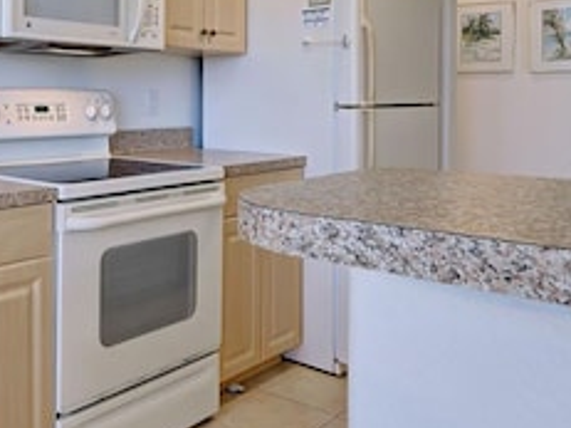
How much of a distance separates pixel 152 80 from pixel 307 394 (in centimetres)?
144

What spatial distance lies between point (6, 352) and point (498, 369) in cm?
139

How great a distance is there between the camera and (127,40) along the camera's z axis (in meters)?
2.35

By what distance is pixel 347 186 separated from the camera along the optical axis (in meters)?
0.91

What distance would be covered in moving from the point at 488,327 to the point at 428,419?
118mm

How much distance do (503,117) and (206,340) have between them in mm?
3700

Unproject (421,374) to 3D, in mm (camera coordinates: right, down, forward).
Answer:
(125, 157, 805)

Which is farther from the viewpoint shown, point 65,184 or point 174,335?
point 174,335

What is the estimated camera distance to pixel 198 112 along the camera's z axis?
11.0 ft

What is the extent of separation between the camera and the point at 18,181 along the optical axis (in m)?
1.93

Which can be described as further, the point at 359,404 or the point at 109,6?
the point at 109,6

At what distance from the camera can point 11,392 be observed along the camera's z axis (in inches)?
71.3

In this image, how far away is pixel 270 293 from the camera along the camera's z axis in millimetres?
2997

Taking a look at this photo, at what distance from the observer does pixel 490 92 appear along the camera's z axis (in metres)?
5.59

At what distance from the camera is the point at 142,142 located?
300cm

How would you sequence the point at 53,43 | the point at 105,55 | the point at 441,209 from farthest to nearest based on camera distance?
the point at 105,55 → the point at 53,43 → the point at 441,209

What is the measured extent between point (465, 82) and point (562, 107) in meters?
0.65

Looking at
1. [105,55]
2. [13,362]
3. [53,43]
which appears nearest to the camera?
[13,362]

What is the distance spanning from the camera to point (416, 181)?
0.98 m

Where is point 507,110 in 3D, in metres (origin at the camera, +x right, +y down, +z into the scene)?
(1.52, -0.80, 5.53)

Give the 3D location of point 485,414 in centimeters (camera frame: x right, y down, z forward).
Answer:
(18, 18, 78)

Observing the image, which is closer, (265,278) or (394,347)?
(394,347)

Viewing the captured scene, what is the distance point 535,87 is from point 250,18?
116 inches
